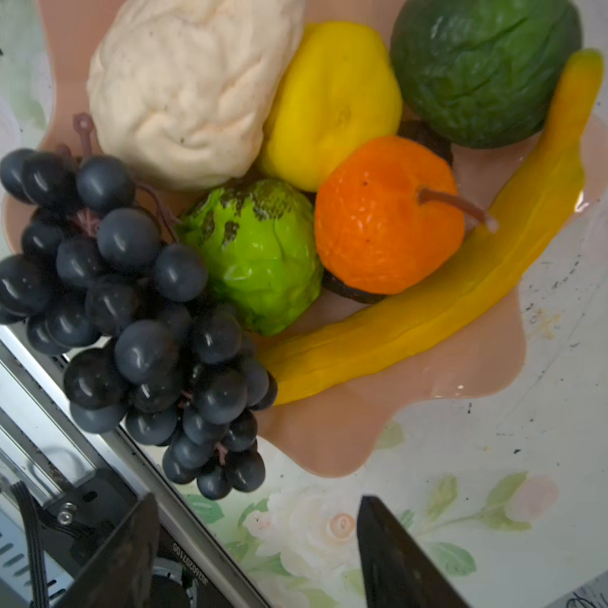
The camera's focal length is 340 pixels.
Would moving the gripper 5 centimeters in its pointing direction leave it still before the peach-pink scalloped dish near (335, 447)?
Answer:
yes
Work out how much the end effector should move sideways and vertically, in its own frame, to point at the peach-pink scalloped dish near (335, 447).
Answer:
The gripper should go 1.7 inches to the right and 2.0 inches down.
